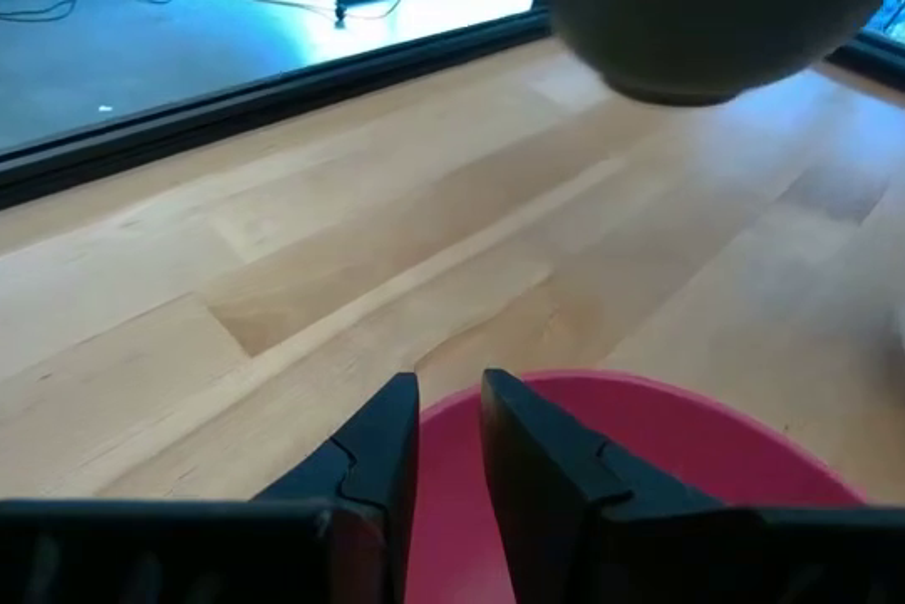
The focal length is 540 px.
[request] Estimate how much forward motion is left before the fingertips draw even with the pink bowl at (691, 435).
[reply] 2.6 centimeters ahead.
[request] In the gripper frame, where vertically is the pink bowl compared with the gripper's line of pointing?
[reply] The pink bowl is 2.5 centimeters down.
